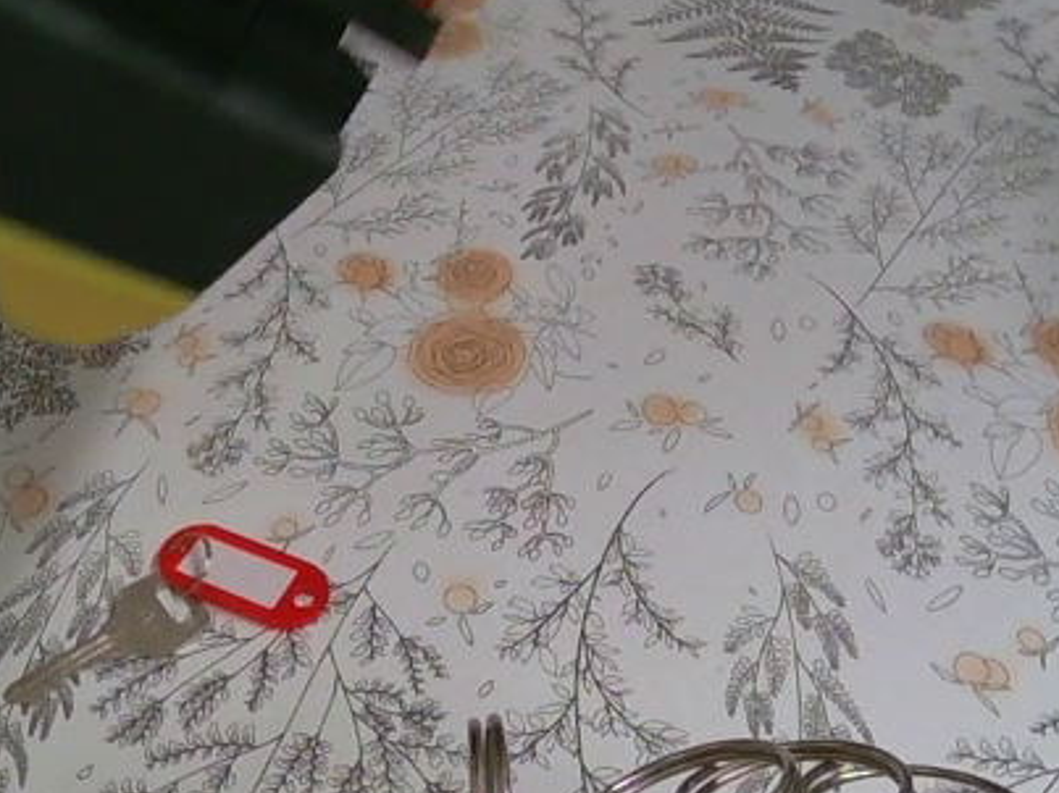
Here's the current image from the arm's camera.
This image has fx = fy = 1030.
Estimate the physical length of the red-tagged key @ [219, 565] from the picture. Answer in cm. 5.0 centimeters.
